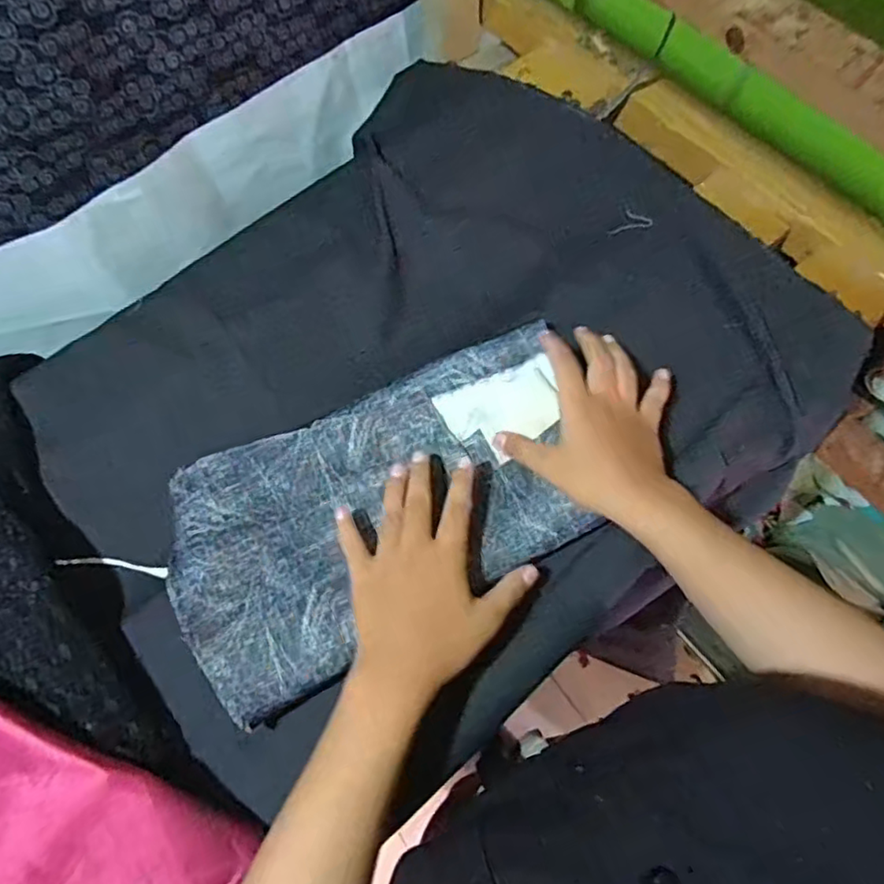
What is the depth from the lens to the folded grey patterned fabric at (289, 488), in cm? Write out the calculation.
Edges: (166, 593), (556, 432)
True size parallel to the image plane ≈ 30.6 cm
Size in pixels = √((556 − 166)² + (593 − 432)²) = 422 px
Focal length ≈ 630 px
Depth = focal length × true size / size in pixels = 630 × 30.6 / 422 = 45.7 cm
